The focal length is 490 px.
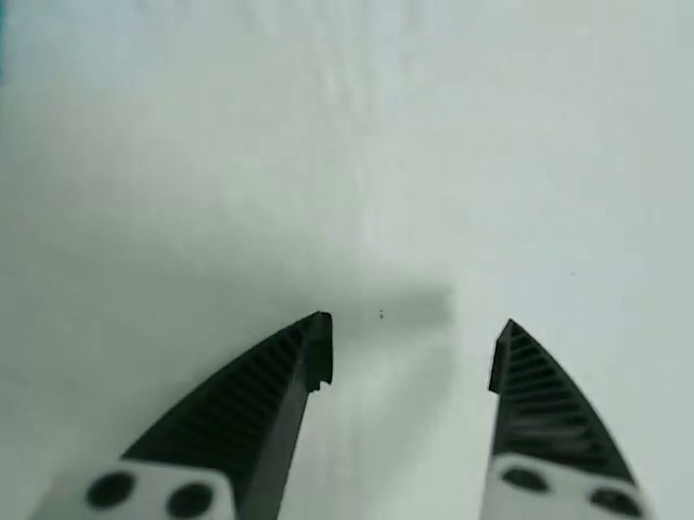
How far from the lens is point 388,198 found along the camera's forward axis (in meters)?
0.131

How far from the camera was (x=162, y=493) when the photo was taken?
72mm

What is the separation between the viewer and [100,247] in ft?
0.389

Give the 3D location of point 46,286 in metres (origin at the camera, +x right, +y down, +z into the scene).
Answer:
(-0.075, 0.006, 0.117)

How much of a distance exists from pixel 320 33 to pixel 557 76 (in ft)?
0.219

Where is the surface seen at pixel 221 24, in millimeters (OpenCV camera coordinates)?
(-33, -58, 120)

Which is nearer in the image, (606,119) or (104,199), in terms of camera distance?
(104,199)

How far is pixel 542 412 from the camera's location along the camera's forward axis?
92mm

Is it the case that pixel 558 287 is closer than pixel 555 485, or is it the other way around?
pixel 555 485

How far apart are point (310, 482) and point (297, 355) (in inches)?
1.74

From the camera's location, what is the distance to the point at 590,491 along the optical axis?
0.241 ft

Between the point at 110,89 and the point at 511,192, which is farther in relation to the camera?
the point at 511,192

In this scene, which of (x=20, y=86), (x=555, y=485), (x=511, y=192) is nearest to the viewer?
(x=555, y=485)

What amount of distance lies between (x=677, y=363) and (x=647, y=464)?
0.033 meters

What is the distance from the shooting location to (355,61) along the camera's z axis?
0.415 ft

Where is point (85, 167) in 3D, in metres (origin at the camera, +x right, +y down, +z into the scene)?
(-0.065, -0.022, 0.117)

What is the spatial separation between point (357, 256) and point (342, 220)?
0.034ft

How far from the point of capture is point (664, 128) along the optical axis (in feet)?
0.474

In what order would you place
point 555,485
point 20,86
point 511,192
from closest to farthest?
1. point 555,485
2. point 20,86
3. point 511,192

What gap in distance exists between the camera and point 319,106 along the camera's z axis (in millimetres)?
126

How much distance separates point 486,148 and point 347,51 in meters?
0.045

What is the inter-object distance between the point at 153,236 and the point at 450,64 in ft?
0.292

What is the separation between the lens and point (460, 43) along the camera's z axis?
0.430ft
